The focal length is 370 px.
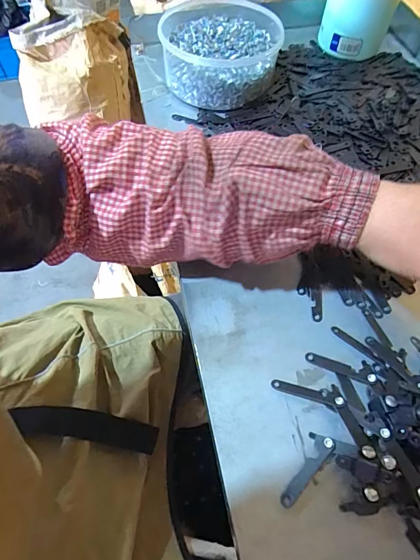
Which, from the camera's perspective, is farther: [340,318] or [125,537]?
[125,537]

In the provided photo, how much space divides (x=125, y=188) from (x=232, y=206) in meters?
0.083

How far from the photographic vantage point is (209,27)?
436 mm

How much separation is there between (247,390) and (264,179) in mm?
156

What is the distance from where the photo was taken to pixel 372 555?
241 millimetres

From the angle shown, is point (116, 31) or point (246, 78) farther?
point (116, 31)

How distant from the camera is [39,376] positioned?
424 millimetres

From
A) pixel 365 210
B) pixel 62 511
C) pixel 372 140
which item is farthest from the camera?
pixel 372 140

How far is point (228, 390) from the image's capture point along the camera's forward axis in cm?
28.5

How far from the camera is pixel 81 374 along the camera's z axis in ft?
1.513

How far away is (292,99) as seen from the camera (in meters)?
0.432

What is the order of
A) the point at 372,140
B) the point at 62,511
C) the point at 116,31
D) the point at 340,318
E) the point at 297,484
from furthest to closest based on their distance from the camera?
1. the point at 116,31
2. the point at 372,140
3. the point at 62,511
4. the point at 340,318
5. the point at 297,484

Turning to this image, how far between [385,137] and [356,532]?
365 millimetres

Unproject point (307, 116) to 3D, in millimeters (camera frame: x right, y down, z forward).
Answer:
(113, -190, 413)

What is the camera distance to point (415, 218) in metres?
0.225

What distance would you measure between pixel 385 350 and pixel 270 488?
0.133 metres

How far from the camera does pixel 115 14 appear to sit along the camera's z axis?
1348 millimetres

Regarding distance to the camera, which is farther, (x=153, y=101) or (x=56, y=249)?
(x=153, y=101)

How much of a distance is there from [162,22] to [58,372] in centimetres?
43.8

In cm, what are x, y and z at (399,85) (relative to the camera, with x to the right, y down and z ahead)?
(24.5, -25.3, 45.8)

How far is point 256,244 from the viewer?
267mm

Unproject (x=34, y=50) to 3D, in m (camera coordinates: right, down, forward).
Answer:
(-0.479, -0.631, 0.954)

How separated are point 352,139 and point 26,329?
467 millimetres
